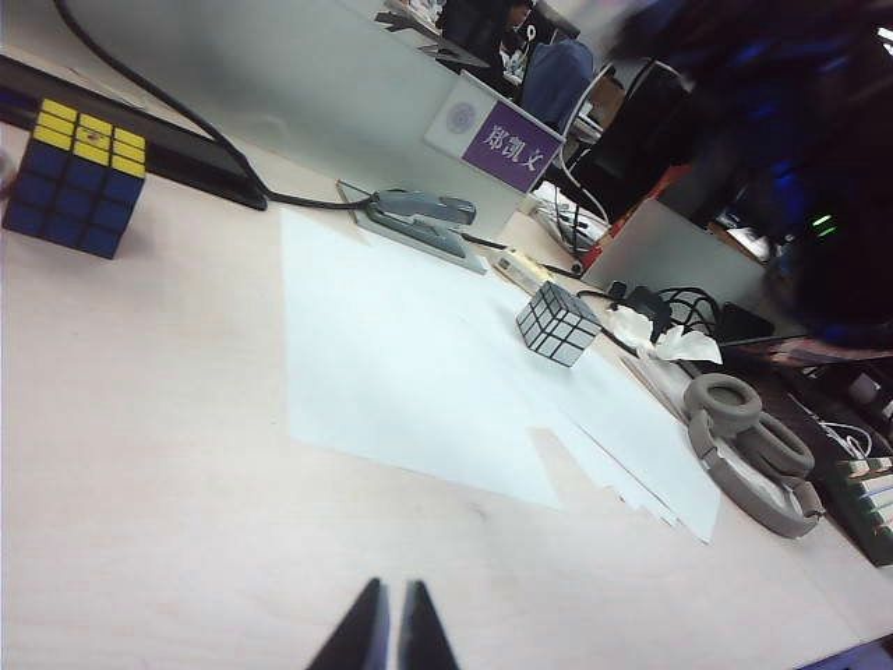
> You're trying to reach the coloured puzzle cube located at (81, 170). Move left or right?
Left.
> For this image, determine the depth of the coloured puzzle cube located at (81, 170).
34.5 cm.
